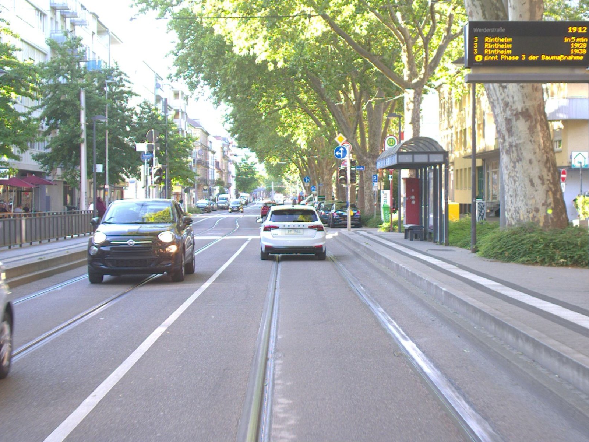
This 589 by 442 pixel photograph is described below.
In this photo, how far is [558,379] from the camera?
9735 millimetres

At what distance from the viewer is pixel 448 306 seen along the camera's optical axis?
16404mm

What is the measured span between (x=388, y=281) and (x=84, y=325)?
8772 millimetres

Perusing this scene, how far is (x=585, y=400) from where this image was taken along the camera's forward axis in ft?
28.7

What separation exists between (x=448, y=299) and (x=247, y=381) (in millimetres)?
7278

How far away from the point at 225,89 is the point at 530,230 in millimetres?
50103

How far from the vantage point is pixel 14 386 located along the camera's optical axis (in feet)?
34.6

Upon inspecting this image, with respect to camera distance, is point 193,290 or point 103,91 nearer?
point 193,290

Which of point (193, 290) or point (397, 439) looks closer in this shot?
point (397, 439)

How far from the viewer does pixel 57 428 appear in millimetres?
8459

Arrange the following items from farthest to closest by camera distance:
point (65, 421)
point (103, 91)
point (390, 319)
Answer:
point (103, 91), point (390, 319), point (65, 421)

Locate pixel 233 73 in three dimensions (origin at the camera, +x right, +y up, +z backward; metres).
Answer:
(-3.69, 8.79, -75.97)

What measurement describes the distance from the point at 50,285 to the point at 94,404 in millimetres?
13741

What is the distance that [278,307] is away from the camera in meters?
18.3

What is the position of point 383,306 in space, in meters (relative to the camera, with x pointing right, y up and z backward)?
(1.29, -1.23, -18.39)

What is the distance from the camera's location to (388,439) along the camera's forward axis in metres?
8.16

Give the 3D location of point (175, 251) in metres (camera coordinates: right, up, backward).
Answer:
(-2.22, -0.56, -23.58)

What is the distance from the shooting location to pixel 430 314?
54.3 feet

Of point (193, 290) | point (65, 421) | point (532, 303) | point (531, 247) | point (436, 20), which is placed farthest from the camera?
point (436, 20)

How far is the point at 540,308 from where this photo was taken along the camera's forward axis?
14.1 m

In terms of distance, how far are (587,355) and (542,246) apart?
14772 mm

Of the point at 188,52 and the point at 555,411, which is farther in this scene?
the point at 188,52

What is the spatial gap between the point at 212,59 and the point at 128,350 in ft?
191
